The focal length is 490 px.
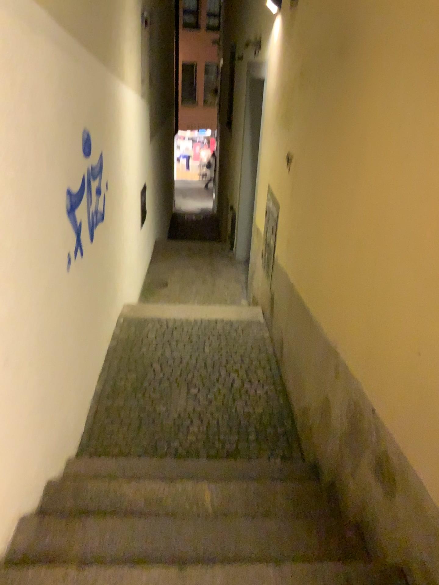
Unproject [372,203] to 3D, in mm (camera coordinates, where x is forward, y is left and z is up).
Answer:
(1854, -586, 315)

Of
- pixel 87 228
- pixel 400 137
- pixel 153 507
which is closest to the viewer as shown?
pixel 400 137

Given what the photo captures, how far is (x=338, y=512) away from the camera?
6.50 ft

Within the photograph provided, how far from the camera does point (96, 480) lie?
2.21 meters

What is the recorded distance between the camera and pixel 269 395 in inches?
134

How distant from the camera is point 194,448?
2764mm

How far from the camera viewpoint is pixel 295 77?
368cm

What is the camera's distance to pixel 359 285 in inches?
77.9

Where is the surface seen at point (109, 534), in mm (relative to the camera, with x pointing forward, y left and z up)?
(1609, 359, -821)

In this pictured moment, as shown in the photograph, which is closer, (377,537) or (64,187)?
(377,537)

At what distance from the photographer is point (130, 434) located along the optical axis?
2.86 m

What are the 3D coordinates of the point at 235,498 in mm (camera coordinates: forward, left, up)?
(2023, -70, -881)

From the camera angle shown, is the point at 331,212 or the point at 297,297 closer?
the point at 331,212

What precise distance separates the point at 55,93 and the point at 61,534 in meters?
1.71

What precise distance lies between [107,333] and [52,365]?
1.84 m

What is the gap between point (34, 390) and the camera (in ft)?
6.11

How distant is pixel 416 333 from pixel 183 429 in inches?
73.7

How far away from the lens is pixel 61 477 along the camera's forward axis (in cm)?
219

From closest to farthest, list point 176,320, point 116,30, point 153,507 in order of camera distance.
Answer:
point 153,507, point 116,30, point 176,320

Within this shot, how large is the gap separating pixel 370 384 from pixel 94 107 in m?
2.28

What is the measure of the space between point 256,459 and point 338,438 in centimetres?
61

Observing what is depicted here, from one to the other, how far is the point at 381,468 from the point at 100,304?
2315 millimetres

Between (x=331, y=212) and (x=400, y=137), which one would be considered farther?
(x=331, y=212)
